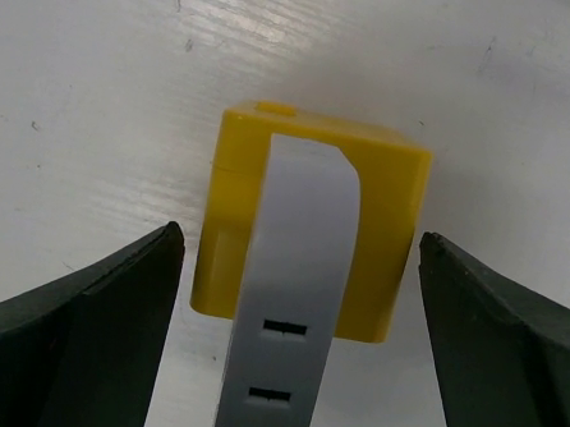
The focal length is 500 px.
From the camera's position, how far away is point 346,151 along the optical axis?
0.133 m

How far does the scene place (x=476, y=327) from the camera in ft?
0.313

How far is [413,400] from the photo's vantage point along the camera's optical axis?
0.219m

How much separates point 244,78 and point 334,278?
106 mm

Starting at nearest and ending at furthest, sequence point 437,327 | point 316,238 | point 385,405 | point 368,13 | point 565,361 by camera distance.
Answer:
point 565,361, point 316,238, point 437,327, point 368,13, point 385,405

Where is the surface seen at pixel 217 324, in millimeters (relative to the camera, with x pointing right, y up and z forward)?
(-27, -45, 212)

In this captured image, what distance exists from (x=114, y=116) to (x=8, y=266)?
0.075 m

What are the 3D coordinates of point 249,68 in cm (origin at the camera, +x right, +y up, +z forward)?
(-1.3, 5.4, 18.4)

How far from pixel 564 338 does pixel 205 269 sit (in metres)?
0.093

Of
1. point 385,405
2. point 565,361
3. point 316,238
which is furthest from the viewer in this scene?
point 385,405

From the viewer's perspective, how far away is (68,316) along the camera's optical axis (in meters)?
0.088

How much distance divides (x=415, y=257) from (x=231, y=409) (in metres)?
0.117

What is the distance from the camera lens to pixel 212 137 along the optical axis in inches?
7.53

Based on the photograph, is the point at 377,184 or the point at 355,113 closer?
the point at 377,184

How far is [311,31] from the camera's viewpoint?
180 millimetres

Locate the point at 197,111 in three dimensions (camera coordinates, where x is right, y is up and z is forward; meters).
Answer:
(-0.033, 0.038, 0.189)

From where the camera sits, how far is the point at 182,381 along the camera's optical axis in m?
0.219

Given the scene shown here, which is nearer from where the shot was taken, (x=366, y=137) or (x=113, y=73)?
(x=366, y=137)

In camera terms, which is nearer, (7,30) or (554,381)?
(554,381)

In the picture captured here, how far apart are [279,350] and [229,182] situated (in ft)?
0.160

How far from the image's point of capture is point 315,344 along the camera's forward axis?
105 mm

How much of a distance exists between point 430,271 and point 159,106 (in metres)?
0.116

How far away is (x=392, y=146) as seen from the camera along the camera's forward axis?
5.28 inches
